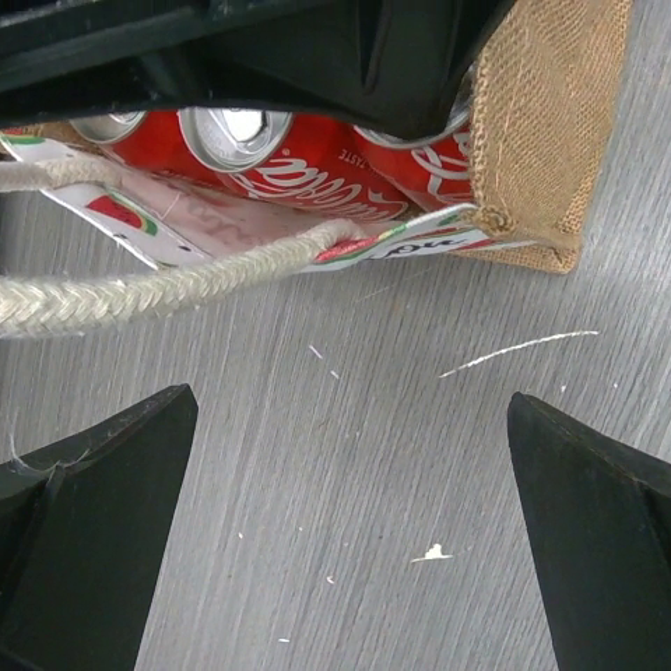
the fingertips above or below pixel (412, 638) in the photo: above
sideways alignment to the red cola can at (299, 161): left: 1.8 cm
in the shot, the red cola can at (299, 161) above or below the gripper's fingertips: above
